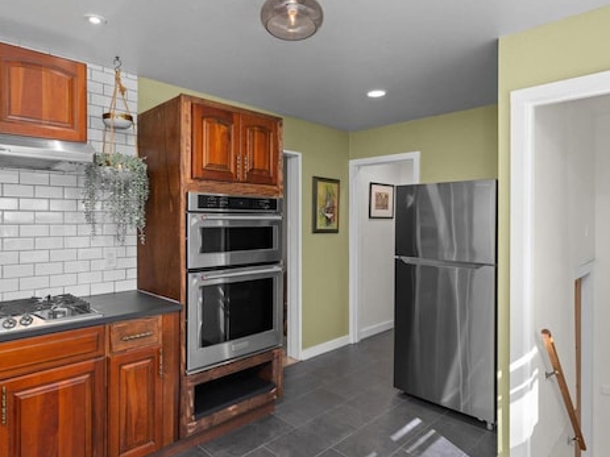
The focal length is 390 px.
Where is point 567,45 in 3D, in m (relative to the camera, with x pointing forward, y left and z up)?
(2.08, -1.34, 0.94)

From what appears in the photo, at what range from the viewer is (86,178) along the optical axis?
8.25ft

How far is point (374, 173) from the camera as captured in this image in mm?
5384

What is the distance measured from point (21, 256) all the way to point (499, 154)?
2918 mm

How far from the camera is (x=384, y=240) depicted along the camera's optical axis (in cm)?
555

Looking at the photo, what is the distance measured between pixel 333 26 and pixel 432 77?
3.59 feet

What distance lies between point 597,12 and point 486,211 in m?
1.30

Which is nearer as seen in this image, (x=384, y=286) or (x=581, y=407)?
(x=581, y=407)

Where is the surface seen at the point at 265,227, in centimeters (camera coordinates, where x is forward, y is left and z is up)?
(286, 29, 1)

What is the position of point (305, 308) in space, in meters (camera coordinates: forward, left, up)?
(4.20, 0.01, -0.85)

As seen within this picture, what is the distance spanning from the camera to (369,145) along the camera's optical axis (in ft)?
14.9

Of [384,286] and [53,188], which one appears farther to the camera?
[384,286]

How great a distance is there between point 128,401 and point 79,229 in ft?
3.80

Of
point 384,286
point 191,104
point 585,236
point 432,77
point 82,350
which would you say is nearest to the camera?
point 82,350

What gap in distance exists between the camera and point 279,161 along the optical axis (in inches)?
118

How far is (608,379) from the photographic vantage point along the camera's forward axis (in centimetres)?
370

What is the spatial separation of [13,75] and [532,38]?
280cm

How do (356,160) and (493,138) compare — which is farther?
(356,160)

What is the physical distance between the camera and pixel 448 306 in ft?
10.1

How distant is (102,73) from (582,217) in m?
3.83

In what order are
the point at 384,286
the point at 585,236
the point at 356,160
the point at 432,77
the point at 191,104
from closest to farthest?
the point at 191,104
the point at 432,77
the point at 585,236
the point at 356,160
the point at 384,286

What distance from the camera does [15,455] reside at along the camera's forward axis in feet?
5.90

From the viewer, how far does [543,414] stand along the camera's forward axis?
8.06ft
